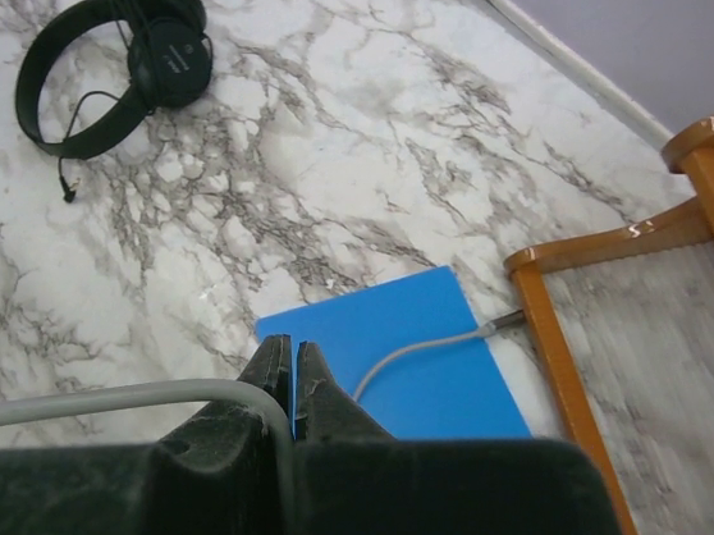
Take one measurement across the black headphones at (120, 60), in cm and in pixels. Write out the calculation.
Actual span ~ 18.6 cm
Edges: (18, 118), (204, 13)
Apparent span = sqrt((204 - 18)**2 + (118 - 13)**2) = 214 px
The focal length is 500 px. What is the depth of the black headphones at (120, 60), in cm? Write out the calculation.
Distance from the camera = focal length * actual span / apparent span = 500 * 18.6 / 214 = 43.5 cm
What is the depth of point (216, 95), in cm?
46.1
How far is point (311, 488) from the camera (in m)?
0.031
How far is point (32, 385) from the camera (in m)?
0.368
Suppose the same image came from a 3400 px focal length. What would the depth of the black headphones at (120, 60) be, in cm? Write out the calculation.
Distance from the camera = focal length * actual span / apparent span = 3400 * 18.6 / 214 = 295.5 cm
